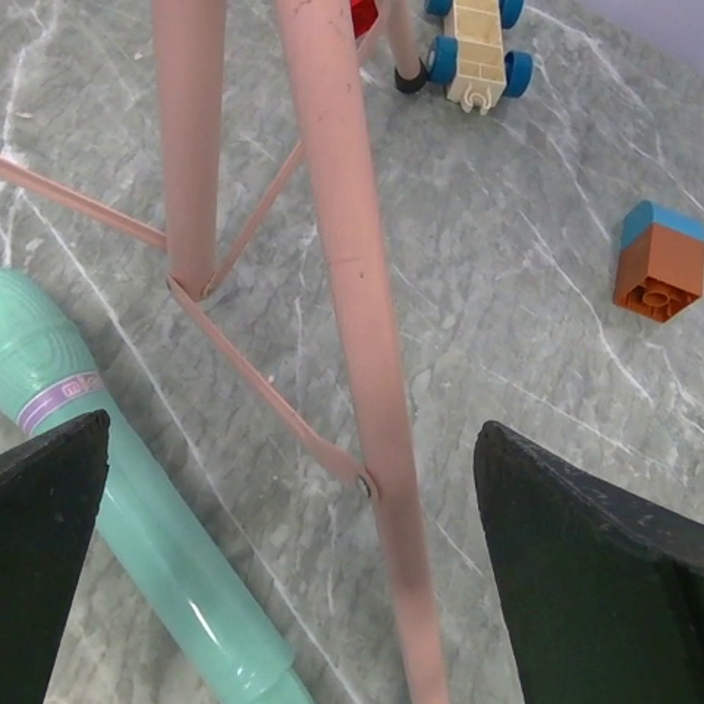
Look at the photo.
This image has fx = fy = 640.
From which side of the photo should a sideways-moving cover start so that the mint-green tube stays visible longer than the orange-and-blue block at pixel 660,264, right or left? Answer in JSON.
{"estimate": "right"}
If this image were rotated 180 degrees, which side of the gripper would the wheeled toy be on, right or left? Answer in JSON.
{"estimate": "left"}
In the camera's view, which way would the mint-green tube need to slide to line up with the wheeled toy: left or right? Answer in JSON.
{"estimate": "right"}
